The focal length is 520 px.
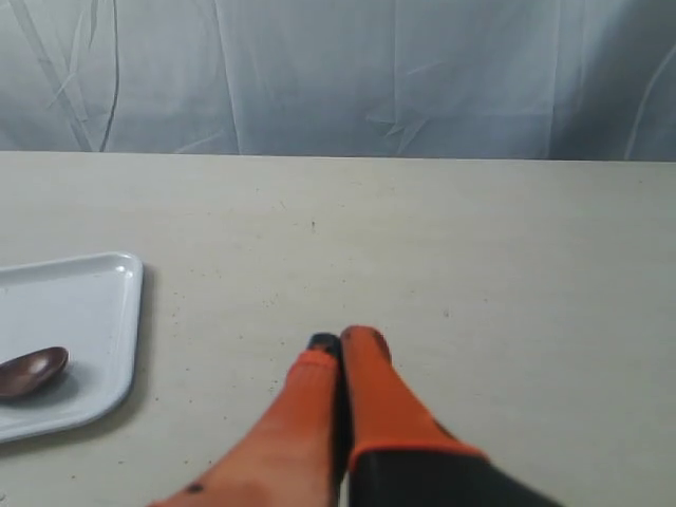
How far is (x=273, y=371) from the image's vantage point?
1.200 ft

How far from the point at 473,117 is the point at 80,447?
2.067ft

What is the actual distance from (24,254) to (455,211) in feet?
1.410

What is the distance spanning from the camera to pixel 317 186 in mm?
614

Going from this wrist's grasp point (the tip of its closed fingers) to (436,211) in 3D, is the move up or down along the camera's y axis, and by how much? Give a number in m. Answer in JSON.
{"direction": "up", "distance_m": 0.055}

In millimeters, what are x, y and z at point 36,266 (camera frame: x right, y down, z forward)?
(-267, 32, 467)

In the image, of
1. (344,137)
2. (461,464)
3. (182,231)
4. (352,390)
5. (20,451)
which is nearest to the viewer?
(461,464)

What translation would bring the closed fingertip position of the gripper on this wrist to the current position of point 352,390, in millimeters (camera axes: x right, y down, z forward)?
(1, -5, -28)

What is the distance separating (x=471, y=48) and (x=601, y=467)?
554mm

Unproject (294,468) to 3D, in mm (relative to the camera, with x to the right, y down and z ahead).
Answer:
(-5, 30, 67)

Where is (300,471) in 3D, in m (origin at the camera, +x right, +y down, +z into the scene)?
(-0.005, 0.030, 0.066)

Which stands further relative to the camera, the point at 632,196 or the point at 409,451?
the point at 632,196

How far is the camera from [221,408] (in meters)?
0.340

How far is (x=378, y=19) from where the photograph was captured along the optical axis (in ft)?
2.298

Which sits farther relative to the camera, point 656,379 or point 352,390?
point 656,379

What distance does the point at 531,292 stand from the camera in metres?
0.437

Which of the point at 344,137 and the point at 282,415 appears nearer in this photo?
the point at 282,415

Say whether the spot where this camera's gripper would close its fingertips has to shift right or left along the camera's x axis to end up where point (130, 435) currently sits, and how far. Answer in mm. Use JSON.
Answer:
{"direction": "left", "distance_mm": 128}

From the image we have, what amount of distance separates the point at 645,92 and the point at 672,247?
0.980 feet

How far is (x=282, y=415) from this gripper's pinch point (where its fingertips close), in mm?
40

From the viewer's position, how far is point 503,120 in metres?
0.745

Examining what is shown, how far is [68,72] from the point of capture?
793 mm

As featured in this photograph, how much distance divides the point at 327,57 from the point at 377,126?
0.401 feet

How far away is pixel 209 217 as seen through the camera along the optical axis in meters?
0.555

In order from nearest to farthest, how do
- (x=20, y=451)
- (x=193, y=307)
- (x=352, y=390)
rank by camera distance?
1. (x=352, y=390)
2. (x=20, y=451)
3. (x=193, y=307)

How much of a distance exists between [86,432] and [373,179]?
1.340ft

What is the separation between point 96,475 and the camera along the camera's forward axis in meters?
0.300
